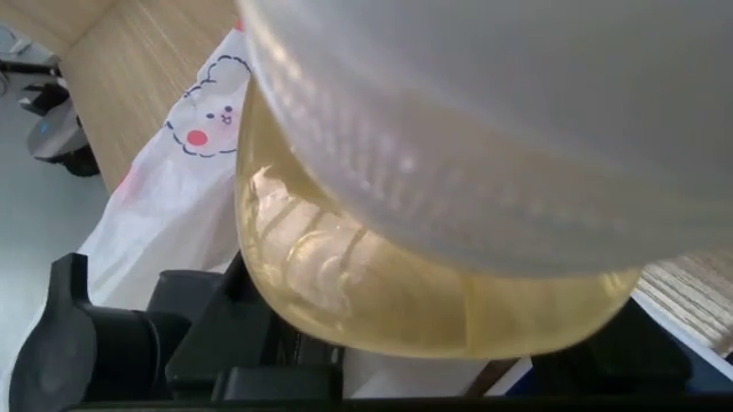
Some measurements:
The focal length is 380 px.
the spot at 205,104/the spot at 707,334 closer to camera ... The spot at 707,334.
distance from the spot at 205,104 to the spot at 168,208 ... 71 mm.
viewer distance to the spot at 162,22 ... 417 mm.
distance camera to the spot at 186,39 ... 383 mm.
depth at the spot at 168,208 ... 210 mm.
